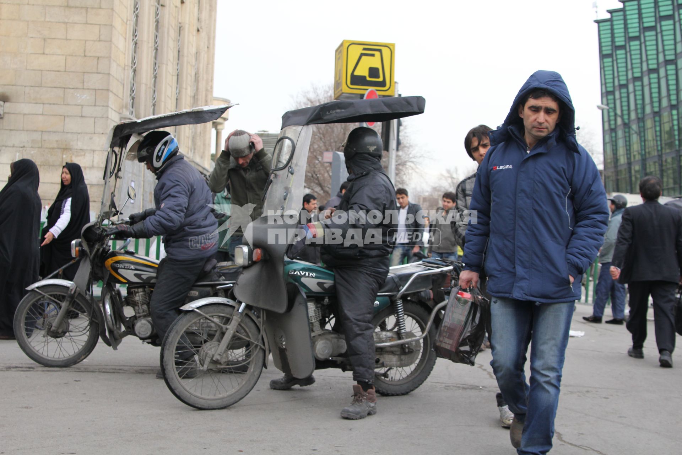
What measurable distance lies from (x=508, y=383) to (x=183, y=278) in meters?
2.69

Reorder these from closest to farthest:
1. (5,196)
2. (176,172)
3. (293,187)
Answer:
1. (293,187)
2. (176,172)
3. (5,196)

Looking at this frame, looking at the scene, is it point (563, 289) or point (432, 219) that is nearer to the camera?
point (563, 289)

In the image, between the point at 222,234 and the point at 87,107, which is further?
the point at 87,107

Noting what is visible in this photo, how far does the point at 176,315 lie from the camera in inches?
211

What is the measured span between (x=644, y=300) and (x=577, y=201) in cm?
454

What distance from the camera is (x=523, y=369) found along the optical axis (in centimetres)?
385

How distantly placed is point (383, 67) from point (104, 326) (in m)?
5.63

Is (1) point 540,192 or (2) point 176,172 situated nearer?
(1) point 540,192

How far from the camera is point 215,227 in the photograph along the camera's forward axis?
568 centimetres

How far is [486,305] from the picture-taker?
4.39m

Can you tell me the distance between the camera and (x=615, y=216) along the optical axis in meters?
11.1

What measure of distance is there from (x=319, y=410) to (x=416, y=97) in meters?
2.26

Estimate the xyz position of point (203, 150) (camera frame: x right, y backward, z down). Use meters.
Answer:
(-5.59, -28.45, -3.10)

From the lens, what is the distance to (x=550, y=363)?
355cm

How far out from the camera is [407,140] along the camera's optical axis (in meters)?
48.7

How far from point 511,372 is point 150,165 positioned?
130 inches

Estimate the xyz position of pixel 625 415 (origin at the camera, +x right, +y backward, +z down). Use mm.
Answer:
(2046, -5051, 1353)

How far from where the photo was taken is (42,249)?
26.5ft

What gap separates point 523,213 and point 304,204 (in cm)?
819

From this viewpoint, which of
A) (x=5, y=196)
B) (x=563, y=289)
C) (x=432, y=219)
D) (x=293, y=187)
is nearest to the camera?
(x=563, y=289)

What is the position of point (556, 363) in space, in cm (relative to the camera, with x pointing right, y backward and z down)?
(109, -356, 69)

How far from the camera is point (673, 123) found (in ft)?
184
